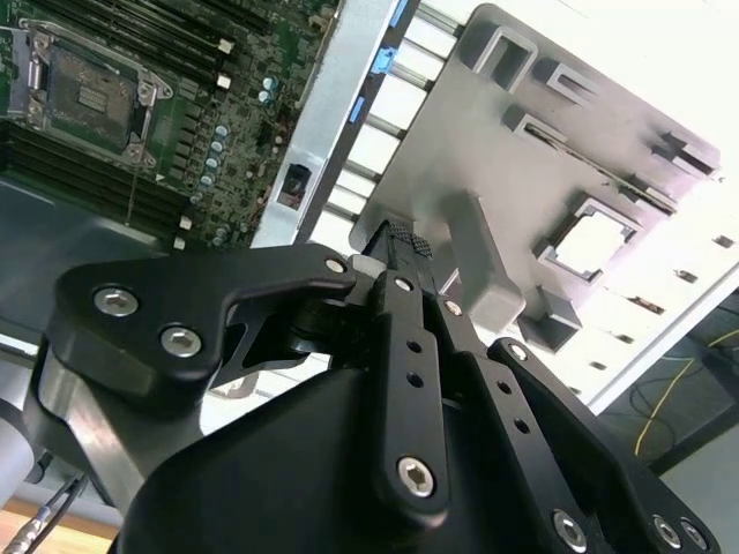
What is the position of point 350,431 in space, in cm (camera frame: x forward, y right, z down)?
(7.7, -0.3, 2.7)

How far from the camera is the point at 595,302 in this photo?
16.59 inches

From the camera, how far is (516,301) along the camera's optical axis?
25.1 centimetres

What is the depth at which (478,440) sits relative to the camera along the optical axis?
8.8 centimetres

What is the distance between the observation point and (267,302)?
9.8cm

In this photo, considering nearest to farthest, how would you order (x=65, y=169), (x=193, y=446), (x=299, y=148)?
1. (x=193, y=446)
2. (x=299, y=148)
3. (x=65, y=169)

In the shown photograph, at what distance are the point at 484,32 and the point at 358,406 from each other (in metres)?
0.285

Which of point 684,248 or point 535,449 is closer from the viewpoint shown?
point 535,449

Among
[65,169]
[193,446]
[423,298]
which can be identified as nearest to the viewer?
[193,446]

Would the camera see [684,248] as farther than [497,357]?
Yes

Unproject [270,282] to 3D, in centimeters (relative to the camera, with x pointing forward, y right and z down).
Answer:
(9.8, -2.1, 0.2)

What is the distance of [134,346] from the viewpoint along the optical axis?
6.8 centimetres

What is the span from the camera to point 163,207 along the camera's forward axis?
36.5 centimetres

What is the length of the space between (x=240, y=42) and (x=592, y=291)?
13.72 inches

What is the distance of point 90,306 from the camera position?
71mm

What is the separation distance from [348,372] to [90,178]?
0.350 metres

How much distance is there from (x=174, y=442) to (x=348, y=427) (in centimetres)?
2.7

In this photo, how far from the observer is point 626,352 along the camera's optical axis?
1.479 ft

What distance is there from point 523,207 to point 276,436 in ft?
1.112

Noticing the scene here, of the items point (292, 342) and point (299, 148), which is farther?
point (299, 148)

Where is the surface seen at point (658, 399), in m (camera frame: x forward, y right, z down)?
(1.598, 1.028, 0.446)

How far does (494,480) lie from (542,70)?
0.993 ft

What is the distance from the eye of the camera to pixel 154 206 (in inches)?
14.36
